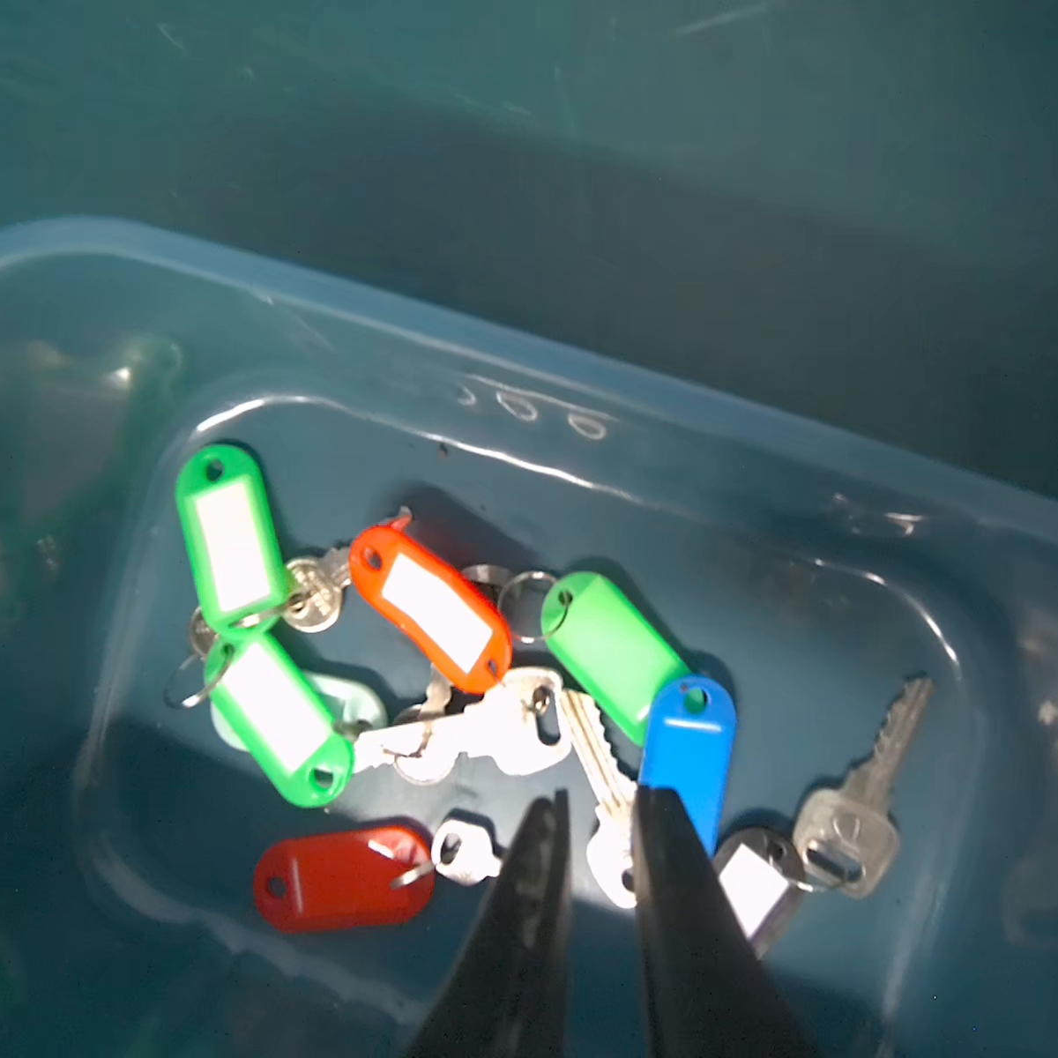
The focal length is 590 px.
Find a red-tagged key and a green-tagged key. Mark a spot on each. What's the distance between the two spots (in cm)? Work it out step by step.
Red-tagged key: at (347, 879), depth: about 15.3 cm
Green-tagged key: at (606, 644), depth: about 14.8 cm
Gap in the image plane: about 8.8 cm
Depth gap = 15.3 - 14.8 = 0.5 cm
Distance = sqrt(gap in the image plane^2 + depth gap^2) = sqrt(8.8^2 + 0.5^2) = 8.8 cm
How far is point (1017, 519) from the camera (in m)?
0.088
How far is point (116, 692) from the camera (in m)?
0.163
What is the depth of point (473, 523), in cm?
15.7
